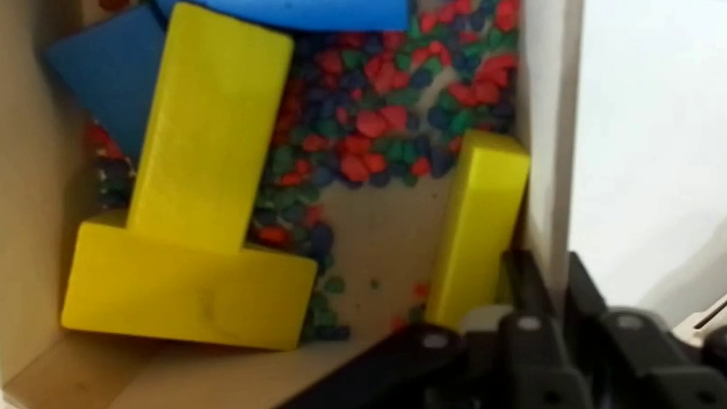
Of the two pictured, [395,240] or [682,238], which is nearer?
[395,240]

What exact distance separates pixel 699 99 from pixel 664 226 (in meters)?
0.085

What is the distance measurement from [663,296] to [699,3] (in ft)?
0.620

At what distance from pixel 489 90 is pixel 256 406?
0.361 ft

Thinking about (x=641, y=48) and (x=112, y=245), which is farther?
(x=641, y=48)

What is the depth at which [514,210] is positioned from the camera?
17.3 cm

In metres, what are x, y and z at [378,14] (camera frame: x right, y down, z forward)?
(0.004, -0.049, 0.172)

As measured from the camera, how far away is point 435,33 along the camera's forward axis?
192 mm

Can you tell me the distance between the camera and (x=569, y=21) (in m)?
0.148

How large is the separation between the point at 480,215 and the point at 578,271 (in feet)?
0.105

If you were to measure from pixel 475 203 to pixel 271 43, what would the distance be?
0.068 meters

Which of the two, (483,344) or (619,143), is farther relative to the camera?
(619,143)

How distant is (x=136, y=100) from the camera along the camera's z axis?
18.9cm

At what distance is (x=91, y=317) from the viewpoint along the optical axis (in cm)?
18.2

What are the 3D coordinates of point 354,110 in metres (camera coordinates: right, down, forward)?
(-0.002, -0.027, 0.197)

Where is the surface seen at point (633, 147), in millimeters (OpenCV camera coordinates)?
(175, -37, 420)

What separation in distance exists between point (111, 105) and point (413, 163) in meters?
0.086

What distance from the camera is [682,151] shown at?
0.415 m

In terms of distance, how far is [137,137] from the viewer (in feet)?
0.634

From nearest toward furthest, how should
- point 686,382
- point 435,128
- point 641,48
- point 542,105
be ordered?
point 686,382, point 542,105, point 435,128, point 641,48

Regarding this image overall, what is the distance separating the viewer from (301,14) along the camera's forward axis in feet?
0.571

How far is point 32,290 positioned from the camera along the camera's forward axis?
17.9cm

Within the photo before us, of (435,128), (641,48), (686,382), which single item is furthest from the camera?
(641,48)
